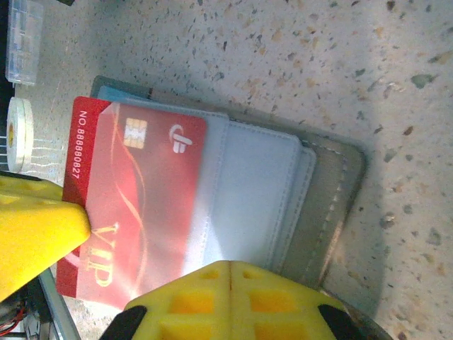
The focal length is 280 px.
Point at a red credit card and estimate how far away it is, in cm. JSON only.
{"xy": [132, 175], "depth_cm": 10.9}
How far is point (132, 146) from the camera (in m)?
0.108
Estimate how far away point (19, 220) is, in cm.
9.5
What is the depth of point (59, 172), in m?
0.283
